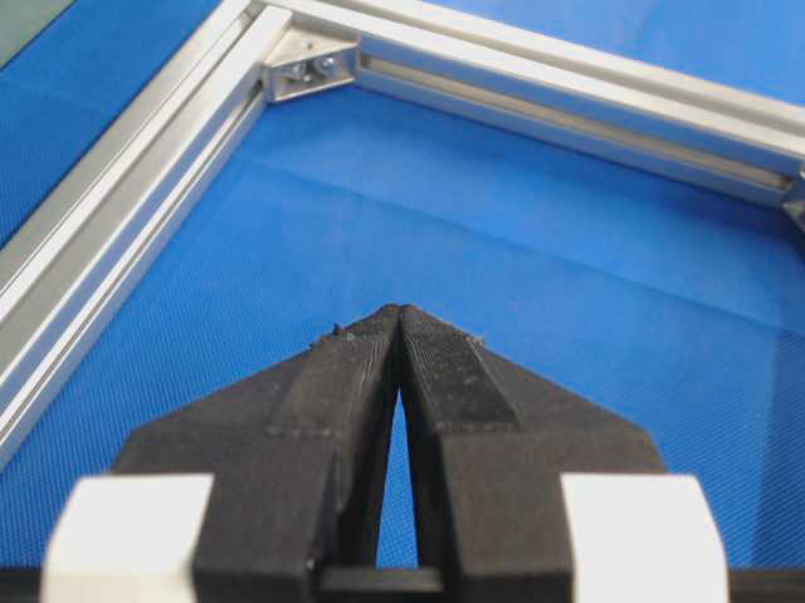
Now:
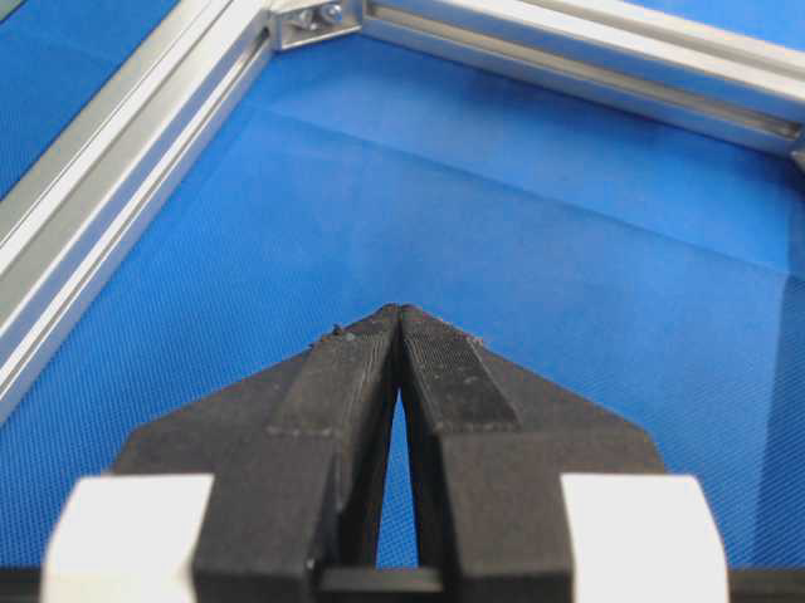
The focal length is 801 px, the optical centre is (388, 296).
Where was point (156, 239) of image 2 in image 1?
[148, 290]
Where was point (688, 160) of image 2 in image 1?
[680, 212]
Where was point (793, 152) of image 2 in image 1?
[784, 204]
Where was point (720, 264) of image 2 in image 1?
[713, 316]
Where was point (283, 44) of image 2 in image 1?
[277, 96]
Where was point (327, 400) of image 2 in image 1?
on the gripper
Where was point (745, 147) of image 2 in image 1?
[736, 199]
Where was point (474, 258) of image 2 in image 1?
[467, 309]
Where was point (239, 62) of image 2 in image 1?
[234, 113]
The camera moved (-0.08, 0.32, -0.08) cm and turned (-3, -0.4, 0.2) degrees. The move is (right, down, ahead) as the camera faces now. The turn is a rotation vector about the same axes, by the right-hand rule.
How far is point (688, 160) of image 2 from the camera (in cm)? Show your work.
In image 1: (680, 212)
Lens distortion: small
Corrected for the turn = (680, 212) rotated by (3, 0.4, -0.2) degrees = (688, 168)
Shift in y = 168 − 160 = 8 px, too small to triangulate
Estimated depth ≈ 30.7 cm
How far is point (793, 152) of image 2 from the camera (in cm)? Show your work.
In image 1: (784, 204)
Lens distortion: small
Corrected for the turn = (784, 204) rotated by (3, 0.4, -0.2) degrees = (794, 159)
Shift in y = 159 − 152 = 7 px, too small to triangulate
Estimated depth ≈ 29.8 cm
